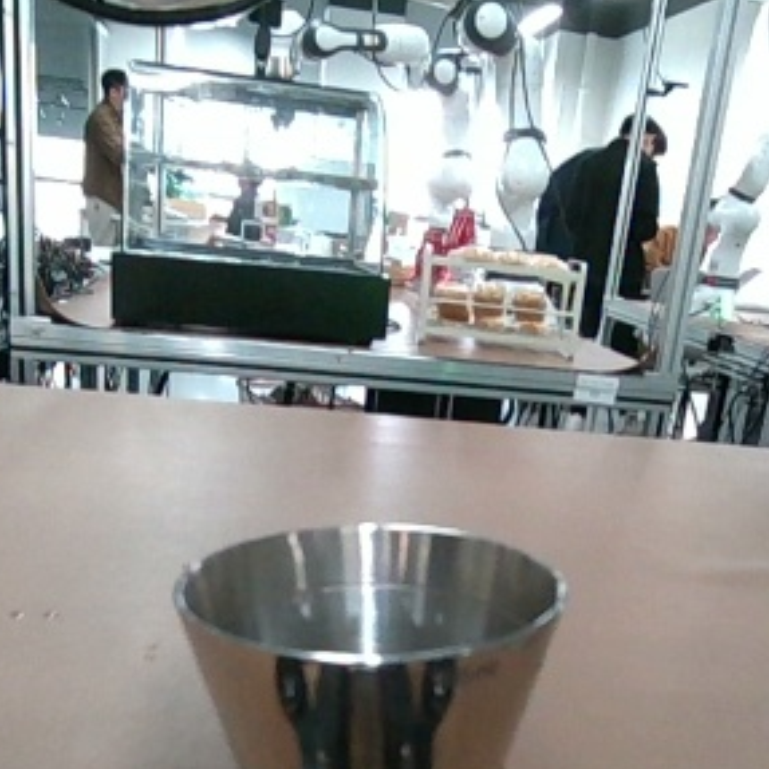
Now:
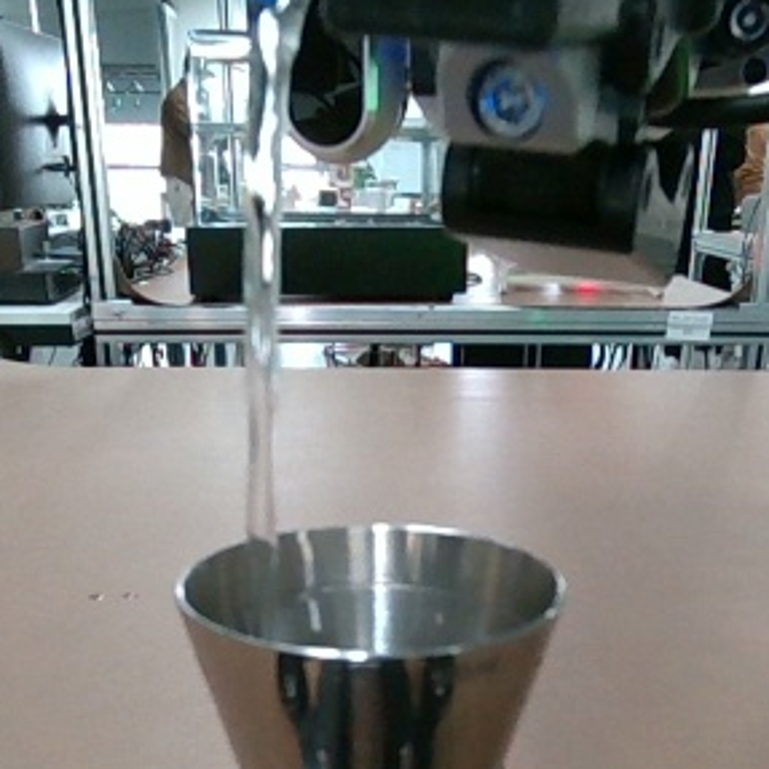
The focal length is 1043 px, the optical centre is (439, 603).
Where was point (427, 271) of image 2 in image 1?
[347, 315]
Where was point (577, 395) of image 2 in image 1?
[487, 448]
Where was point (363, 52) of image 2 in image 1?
moved
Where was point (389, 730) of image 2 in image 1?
moved
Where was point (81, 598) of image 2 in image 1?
[1, 615]
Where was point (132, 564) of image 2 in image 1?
[52, 584]
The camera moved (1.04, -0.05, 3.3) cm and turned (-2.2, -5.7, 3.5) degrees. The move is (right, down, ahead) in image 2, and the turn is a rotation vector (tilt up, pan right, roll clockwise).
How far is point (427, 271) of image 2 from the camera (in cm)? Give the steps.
Match in image 1: (347, 315)
Lens distortion: small
Corrected for the turn = (347, 315) rotated by (2.2, 5.7, -3.5) degrees = (432, 276)
Parallax in x = 432 - 427 = 5 px, too small to triangulate
Depth by eye: about 184.0 cm
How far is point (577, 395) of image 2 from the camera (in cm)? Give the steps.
Match in image 1: (487, 448)
Lens distortion: small
Corrected for the turn = (487, 448) rotated by (2.2, 5.7, -3.5) degrees = (581, 399)
Parallax in x = 581 - 577 = 4 px, too small to triangulate
Depth by eye: about 109.9 cm
